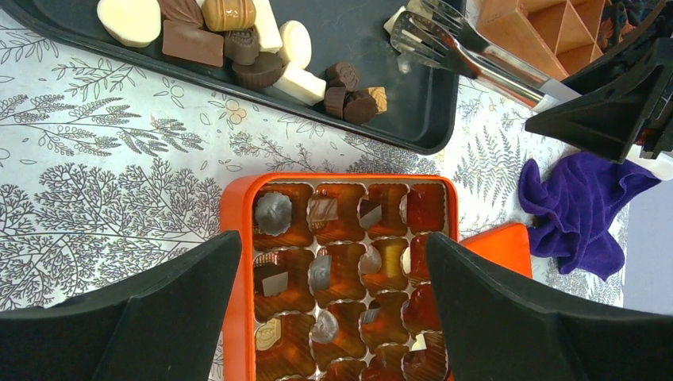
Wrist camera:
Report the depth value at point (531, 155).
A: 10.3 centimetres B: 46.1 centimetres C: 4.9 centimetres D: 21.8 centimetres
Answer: B
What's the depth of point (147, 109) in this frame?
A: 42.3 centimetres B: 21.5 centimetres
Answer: B
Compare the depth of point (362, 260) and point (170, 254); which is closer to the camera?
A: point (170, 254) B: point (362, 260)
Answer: A
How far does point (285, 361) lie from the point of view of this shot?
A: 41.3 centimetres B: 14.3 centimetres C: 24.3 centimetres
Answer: C
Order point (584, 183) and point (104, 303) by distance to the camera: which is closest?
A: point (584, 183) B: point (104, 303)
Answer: B
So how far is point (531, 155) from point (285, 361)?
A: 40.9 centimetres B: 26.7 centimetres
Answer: A
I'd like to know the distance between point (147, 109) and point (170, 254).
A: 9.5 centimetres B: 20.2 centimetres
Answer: A
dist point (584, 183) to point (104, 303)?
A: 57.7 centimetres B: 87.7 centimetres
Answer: A
